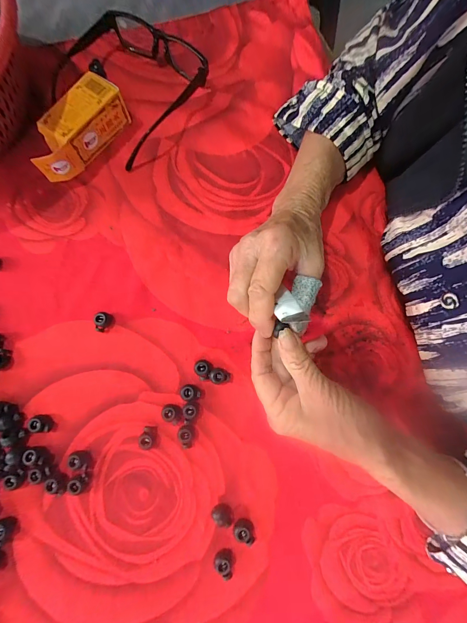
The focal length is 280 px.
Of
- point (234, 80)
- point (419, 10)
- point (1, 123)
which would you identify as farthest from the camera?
point (234, 80)

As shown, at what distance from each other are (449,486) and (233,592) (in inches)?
7.72

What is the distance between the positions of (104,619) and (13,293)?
0.298m

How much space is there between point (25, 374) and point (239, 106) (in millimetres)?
360

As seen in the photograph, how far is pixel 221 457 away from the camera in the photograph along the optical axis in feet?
0.853

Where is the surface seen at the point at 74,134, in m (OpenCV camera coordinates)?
(-0.155, -0.173, 0.274)

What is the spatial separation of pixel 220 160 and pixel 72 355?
256 millimetres

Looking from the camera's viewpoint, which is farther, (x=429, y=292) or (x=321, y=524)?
(x=321, y=524)

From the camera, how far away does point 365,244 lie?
29.1 cm

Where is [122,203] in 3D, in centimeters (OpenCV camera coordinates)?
(-11.9, -11.6, 30.0)

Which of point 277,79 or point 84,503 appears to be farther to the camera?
point 277,79

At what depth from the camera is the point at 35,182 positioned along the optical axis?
0.305 m

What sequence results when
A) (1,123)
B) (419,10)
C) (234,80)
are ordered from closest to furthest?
(419,10), (1,123), (234,80)

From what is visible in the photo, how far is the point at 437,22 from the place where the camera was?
0.187 meters

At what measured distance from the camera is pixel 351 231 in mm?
294

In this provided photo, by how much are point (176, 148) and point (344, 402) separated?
0.308 meters

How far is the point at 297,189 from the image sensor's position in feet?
0.824

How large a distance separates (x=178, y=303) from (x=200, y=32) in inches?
13.34

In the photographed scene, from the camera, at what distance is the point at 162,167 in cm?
31.1

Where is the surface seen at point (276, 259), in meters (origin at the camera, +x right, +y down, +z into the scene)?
(0.031, -0.037, 0.201)

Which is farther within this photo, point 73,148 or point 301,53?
point 301,53

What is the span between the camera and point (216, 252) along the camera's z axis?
291mm

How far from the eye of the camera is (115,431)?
261mm
